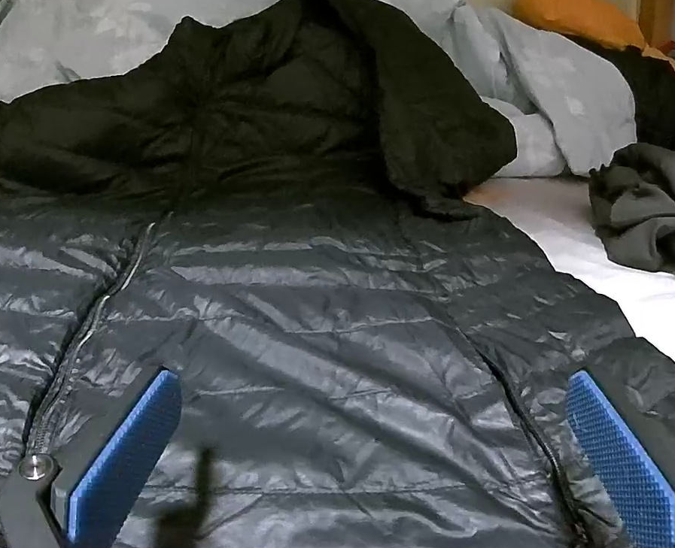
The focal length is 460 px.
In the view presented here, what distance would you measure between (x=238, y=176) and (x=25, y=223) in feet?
0.68

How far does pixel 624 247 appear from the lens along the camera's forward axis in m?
0.32

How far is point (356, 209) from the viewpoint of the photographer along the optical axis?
37.2cm

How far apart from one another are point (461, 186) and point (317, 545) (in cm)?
39.0

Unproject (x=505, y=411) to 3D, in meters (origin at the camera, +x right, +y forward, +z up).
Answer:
(0.062, 0.160, -0.053)

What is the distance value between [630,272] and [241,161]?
367mm

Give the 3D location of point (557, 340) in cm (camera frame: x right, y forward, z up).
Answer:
(10.1, 19.6, -3.2)

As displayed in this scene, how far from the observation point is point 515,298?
0.24 m

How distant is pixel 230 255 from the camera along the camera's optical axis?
26.9 cm

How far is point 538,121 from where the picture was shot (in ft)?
1.85

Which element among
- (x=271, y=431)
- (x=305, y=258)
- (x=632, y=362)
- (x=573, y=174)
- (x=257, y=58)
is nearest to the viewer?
(x=271, y=431)

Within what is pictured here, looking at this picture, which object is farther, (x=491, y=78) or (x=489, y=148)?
(x=491, y=78)

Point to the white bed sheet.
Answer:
[640, 329]

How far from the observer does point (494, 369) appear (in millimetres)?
182

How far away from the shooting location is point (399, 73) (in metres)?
0.44

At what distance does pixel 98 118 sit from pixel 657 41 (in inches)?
52.57

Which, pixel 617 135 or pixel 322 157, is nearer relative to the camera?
pixel 322 157

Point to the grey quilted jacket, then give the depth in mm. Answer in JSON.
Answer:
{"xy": [301, 329], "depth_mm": 206}

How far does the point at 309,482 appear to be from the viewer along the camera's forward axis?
0.14 metres
